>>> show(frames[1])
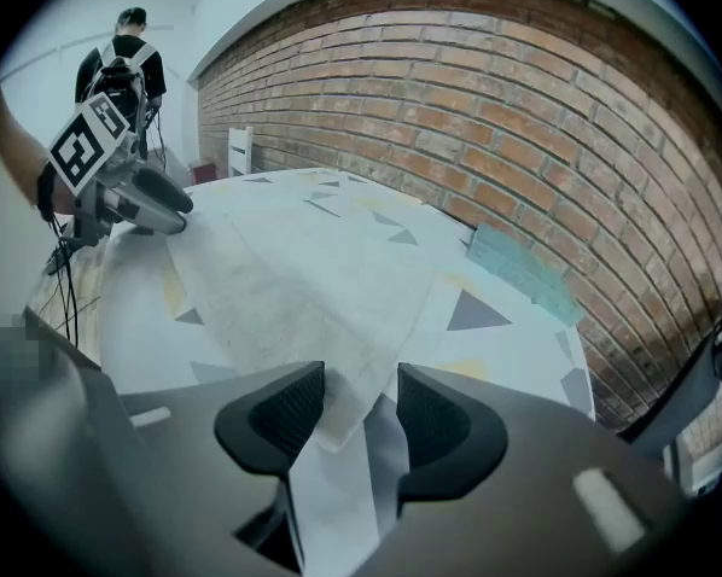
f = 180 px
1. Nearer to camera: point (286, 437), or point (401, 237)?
Point (286, 437), it seems.
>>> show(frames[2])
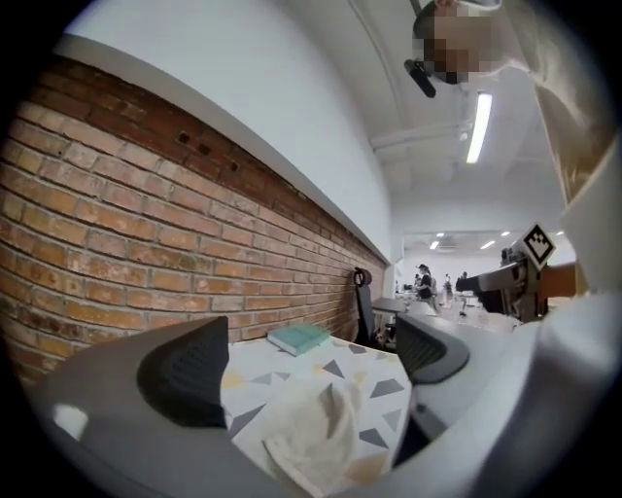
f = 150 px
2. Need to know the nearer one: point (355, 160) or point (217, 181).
The nearer one is point (217, 181).
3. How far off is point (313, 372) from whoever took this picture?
355 mm.
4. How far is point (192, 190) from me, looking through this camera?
It's 337 mm away.
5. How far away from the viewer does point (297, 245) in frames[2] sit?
I'd estimate 710 mm.
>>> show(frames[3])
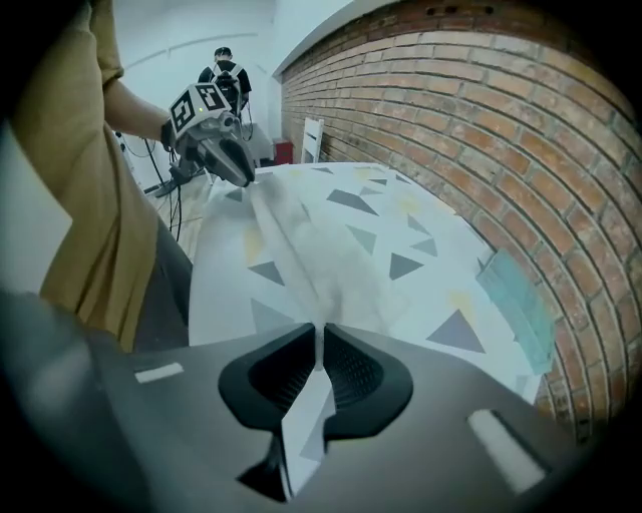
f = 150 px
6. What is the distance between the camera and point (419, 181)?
That's 423 mm.
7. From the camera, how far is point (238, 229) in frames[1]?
Roughly 202 mm from the viewpoint.
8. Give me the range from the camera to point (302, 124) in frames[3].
Point (302, 124) in frames[3] sits about 1131 mm away.
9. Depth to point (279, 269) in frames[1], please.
Somewhere near 171 mm.
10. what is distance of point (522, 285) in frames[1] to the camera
Its depth is about 243 mm.
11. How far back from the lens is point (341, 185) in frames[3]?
It's 361 mm away.
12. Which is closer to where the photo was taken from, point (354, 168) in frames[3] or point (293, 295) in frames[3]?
Looks like point (293, 295) in frames[3].
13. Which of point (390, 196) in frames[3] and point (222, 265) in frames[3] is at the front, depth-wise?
Point (222, 265) in frames[3] is nearer.
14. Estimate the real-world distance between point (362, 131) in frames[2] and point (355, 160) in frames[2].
The distance is about 674 mm.
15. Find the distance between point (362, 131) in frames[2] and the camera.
Somewhere near 1301 mm.
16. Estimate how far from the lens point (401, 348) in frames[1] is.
I'd say 140 mm.
